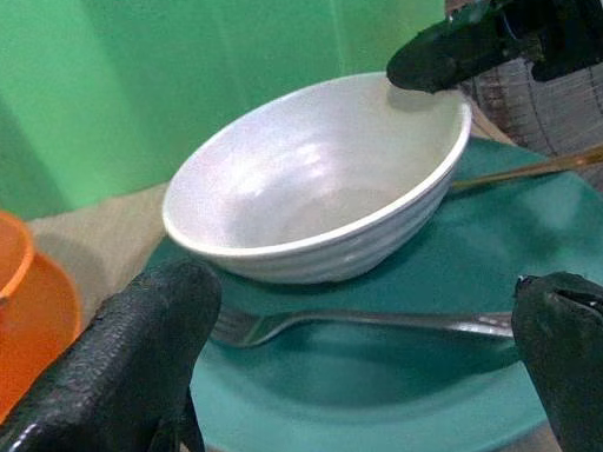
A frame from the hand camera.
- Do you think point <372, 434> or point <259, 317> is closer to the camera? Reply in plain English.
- Pretty sure it's point <372, 434>.
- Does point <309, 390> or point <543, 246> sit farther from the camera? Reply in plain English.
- Point <543, 246> is more distant.
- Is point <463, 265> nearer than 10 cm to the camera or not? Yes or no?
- No
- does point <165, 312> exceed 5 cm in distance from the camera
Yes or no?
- Yes
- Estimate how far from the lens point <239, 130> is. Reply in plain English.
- Its depth is about 29 cm.
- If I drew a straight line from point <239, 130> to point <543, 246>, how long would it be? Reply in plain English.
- Somewhere around 18 cm.
